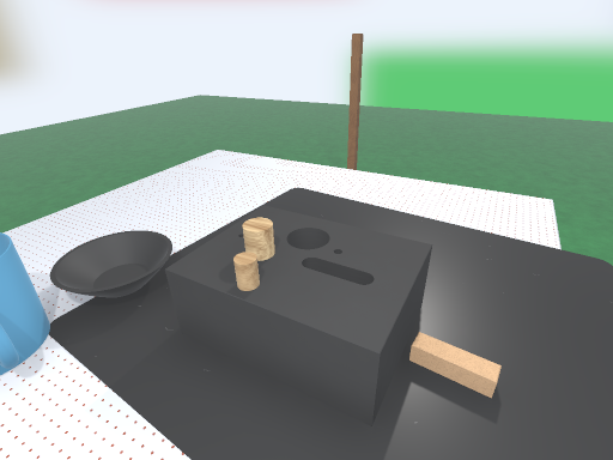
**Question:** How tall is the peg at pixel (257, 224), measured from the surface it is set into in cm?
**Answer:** 2.7 centimetres.

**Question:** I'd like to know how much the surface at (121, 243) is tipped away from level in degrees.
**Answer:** 47 deg.

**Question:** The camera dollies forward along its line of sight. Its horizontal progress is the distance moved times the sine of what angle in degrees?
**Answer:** 61 deg.

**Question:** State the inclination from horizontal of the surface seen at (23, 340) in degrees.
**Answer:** 88 deg.

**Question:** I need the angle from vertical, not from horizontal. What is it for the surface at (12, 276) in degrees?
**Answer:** 0 deg.

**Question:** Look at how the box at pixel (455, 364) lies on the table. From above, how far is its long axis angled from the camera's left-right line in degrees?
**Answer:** 35 deg.

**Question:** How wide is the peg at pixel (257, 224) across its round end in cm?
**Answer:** 2.4 centimetres.

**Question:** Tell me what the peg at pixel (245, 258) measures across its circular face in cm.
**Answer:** 1.6 centimetres.

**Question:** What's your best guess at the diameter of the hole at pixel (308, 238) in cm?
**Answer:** 3.9 centimetres.

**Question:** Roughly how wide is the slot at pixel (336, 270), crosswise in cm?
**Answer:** 1.6 centimetres.

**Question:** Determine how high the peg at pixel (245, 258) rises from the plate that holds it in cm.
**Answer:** 2.3 centimetres.

